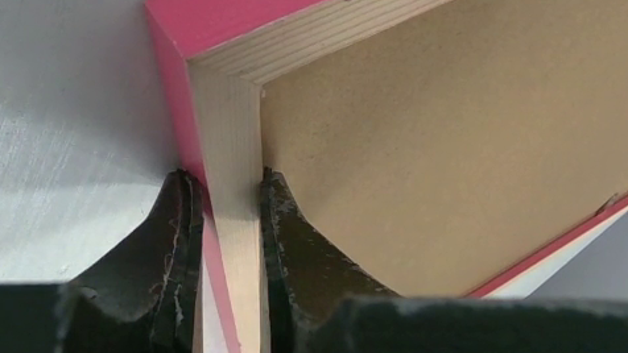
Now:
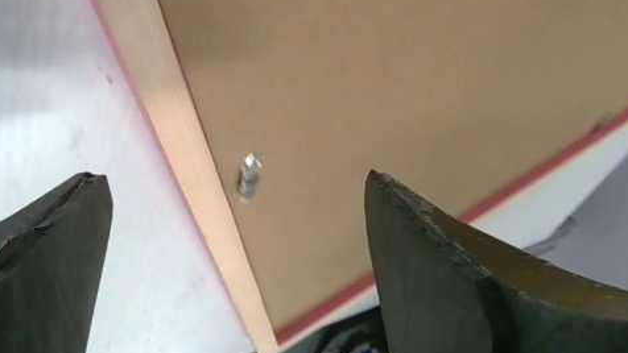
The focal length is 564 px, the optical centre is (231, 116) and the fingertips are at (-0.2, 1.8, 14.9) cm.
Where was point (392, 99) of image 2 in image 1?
[445, 198]
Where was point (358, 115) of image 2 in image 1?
[411, 213]
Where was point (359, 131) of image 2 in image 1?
[403, 230]
